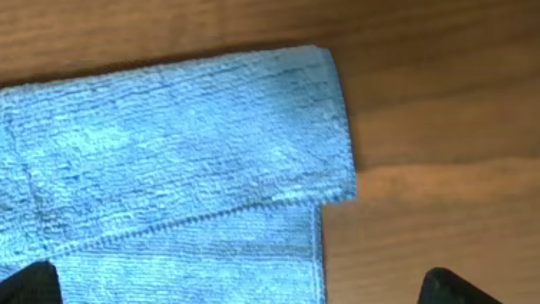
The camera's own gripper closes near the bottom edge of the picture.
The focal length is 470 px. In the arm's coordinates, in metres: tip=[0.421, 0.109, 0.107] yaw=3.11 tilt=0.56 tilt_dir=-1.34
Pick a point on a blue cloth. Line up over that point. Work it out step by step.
Blue cloth: at (146, 175)
Going straight down, the gripper lands at: (277, 239)
Gap right in the picture ≈ -0.059 m
Gap up in the picture ≈ 0.027 m
Picture right, in the arm's axes = (cos(yaw), sin(yaw)) = (cos(3.11), sin(3.11)) = (-1.000, 0.032)
Picture up, in the arm's axes = (-sin(yaw), cos(yaw)) = (-0.032, -1.000)
Move = gap right × picture right + gap up × picture up = -0.059 × (-1.000, 0.032) + 0.027 × (-0.032, -1.000) = (0.058, -0.029) m
New position = tip + move = (0.421, 0.109) + (0.058, -0.029) = (0.479, 0.080) m
Length of the move = √(0.058² + (-0.029)²) = 0.065 m
Already lined up (within 0.02 m)? 0.065 ≥ 0.02, so no
